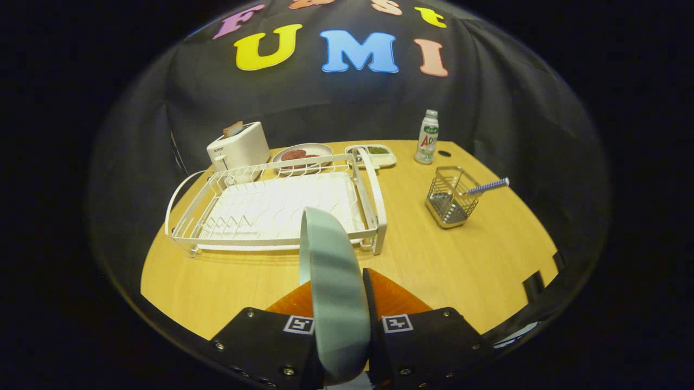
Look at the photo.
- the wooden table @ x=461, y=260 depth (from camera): 25.0 cm.
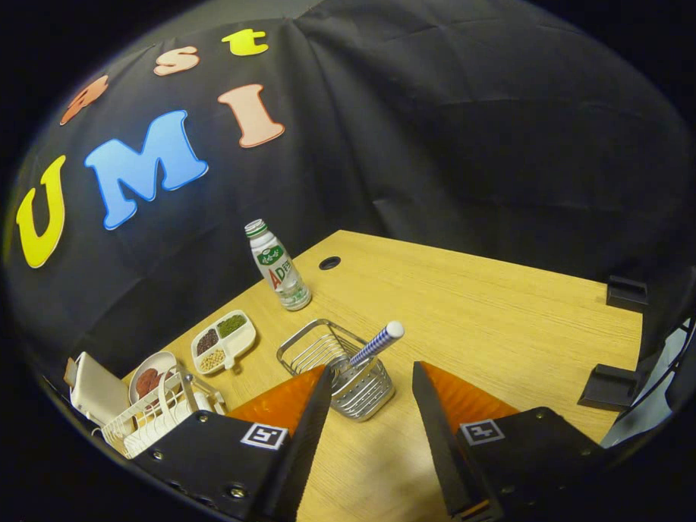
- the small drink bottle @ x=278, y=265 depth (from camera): 42.4 cm.
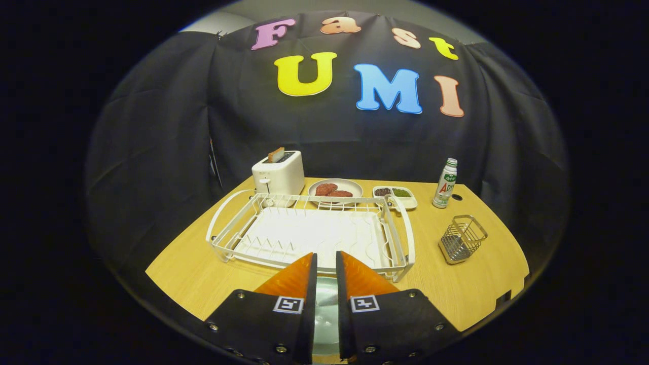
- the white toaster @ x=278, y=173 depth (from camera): 47.9 cm.
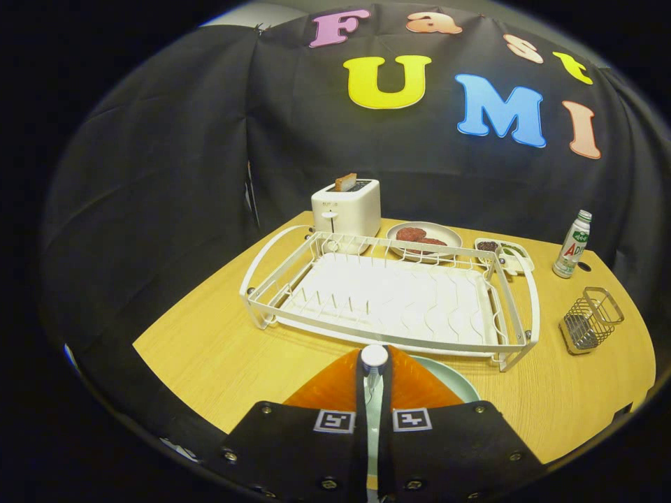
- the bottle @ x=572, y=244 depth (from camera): 31.8 cm.
